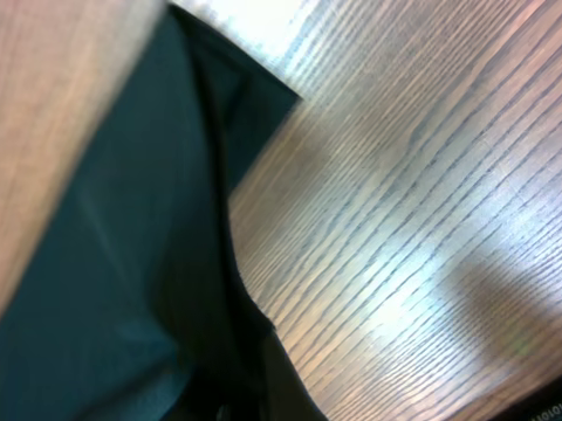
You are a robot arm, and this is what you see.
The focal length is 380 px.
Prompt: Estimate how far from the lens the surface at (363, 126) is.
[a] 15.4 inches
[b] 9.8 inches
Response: b

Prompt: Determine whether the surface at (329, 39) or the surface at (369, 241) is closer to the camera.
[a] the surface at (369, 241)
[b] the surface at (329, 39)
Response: b

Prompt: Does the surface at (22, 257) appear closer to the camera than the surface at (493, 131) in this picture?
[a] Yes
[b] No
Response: b

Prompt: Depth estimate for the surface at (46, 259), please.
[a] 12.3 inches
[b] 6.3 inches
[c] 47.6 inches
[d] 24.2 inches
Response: a

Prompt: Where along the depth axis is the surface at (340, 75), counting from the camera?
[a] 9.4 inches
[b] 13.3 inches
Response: a

